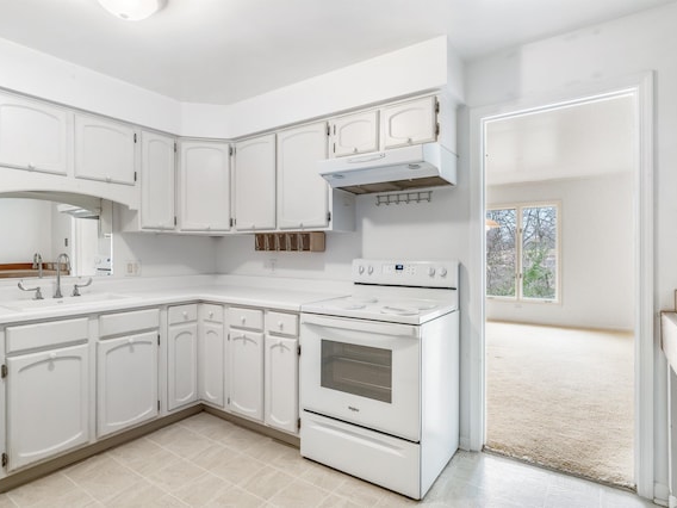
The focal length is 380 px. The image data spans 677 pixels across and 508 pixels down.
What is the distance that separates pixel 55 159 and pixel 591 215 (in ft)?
22.9

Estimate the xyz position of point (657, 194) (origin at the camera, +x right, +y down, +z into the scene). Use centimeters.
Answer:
(162, -30, 189)

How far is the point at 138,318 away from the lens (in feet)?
8.43

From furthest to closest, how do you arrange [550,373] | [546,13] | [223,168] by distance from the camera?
[550,373], [223,168], [546,13]

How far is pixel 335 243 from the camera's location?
3012mm

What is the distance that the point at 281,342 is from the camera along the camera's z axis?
2.47 m

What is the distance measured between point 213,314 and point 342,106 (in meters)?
1.74

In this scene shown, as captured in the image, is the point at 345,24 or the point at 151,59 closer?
the point at 345,24

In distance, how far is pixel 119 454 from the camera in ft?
7.88

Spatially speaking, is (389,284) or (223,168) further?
(223,168)

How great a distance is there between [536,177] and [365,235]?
15.3 ft

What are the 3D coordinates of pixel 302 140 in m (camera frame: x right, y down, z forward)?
(-0.26, -0.83, 2.82)

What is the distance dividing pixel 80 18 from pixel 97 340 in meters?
1.80

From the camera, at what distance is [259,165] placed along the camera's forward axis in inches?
122

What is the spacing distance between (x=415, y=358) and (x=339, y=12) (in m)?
1.82

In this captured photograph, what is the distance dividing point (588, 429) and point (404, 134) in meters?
2.40

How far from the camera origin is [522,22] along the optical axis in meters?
2.04

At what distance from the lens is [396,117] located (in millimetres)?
2358

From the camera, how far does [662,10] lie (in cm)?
189

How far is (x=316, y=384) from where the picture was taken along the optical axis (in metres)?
2.26

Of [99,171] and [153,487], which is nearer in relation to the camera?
[153,487]

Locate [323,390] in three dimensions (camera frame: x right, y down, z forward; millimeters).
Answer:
(-83, 793, 2233)

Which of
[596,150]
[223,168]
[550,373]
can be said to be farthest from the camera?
[596,150]
